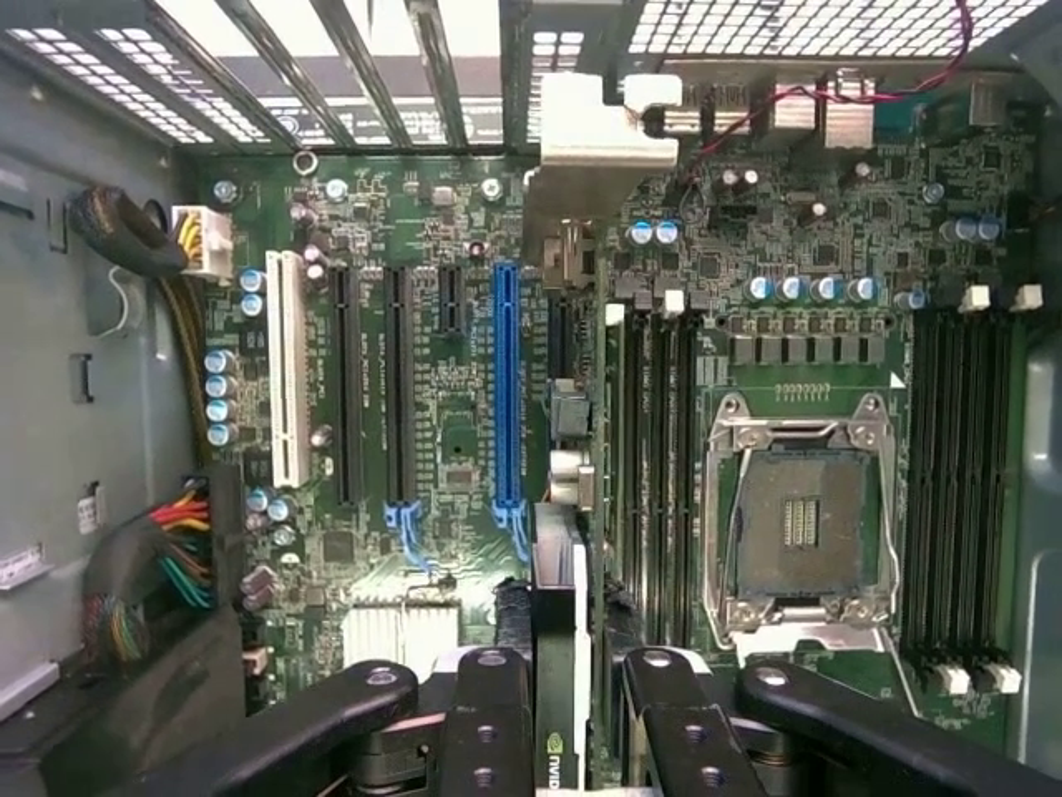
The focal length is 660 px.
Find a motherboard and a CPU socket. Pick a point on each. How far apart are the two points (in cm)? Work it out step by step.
Motherboard: pixel (750, 336), depth ≈ 24.9 cm
CPU socket: pixel (802, 560), depth ≈ 25.9 cm
Offset across the image ≈ 9.1 cm
Depth offset = 25.9 − 24.9 = 1.0 cm
Straight-line distance = √(offset across the image² + depth offset²) = √(9.1² + 1.0²) = 9.2 cm
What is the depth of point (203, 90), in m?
0.186
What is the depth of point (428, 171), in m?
0.246
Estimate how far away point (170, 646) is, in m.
0.195
